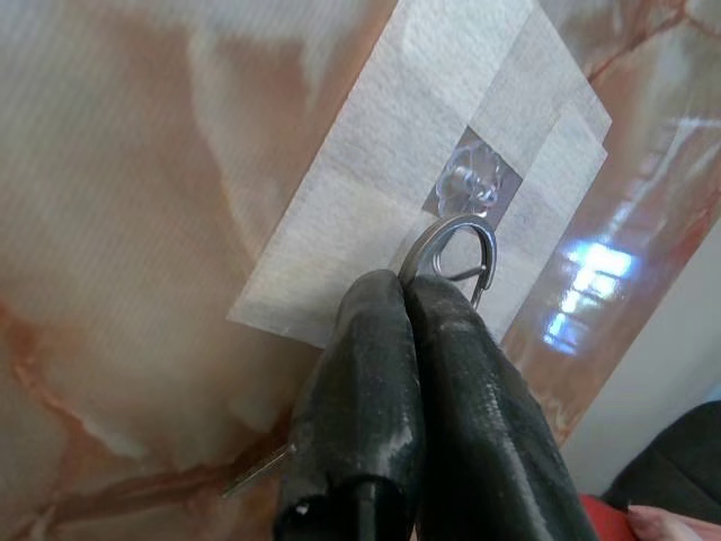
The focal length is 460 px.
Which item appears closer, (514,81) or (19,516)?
(19,516)

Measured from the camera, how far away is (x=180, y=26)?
0.076 meters

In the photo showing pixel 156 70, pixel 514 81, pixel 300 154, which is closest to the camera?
pixel 156 70

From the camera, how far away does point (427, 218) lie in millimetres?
125

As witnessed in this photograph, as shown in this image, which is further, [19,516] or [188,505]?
[188,505]

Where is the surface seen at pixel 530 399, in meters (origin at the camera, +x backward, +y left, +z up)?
(-0.062, -0.024, -0.019)

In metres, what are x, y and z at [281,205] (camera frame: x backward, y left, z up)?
(-0.100, 0.017, 0.012)

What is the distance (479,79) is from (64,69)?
0.089 m

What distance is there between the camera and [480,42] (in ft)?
0.353

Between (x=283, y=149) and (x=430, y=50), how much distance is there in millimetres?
41

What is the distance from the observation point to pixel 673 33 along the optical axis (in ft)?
0.524

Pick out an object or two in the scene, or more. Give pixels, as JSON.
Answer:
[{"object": "carabiner ring", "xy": [448, 242]}]

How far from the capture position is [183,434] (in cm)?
11.1

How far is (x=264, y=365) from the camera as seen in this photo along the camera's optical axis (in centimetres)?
11.5

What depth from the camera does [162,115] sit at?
81 millimetres

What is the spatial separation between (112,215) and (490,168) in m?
0.100

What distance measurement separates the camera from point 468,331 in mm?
68

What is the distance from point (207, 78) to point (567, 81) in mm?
105
